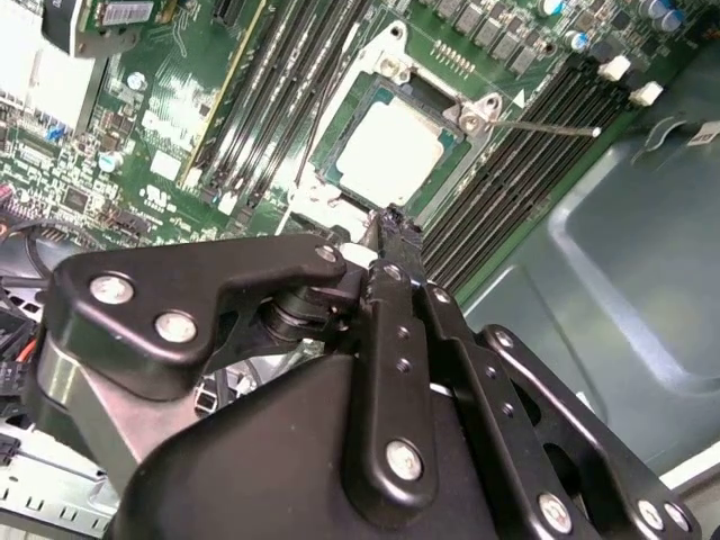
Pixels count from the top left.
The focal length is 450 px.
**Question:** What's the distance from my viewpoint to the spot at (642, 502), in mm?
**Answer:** 83 millimetres

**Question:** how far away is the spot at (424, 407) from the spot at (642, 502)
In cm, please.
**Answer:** 4.8 centimetres

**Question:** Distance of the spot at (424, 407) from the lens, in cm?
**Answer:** 7.5 centimetres

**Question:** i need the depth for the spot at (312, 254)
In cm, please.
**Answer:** 11.0 centimetres

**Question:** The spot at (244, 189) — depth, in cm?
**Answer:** 23.2 centimetres

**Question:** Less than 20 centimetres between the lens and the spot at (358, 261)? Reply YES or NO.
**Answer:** YES

